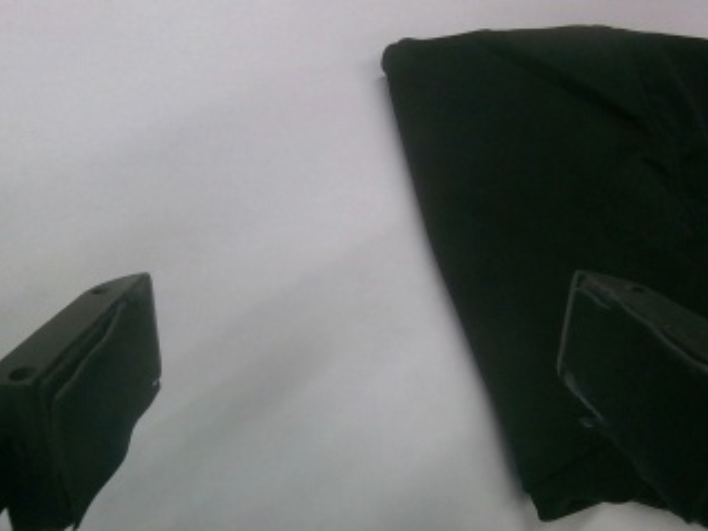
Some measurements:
Pixel column 653, row 217 lies at a distance from the cloth near column 607, row 175 of about 0.025 m.
Straight-line distance, pixel column 319, row 89 to pixel column 60, row 51: 0.109 m.
In this image, the depth of the cloth near column 607, row 175 is roughly 0.213 m.
Pixel column 246, row 264 lies at roughly 0.165 m from the camera.
Pixel column 262, row 116 appears at a camera distance of 0.197 m.
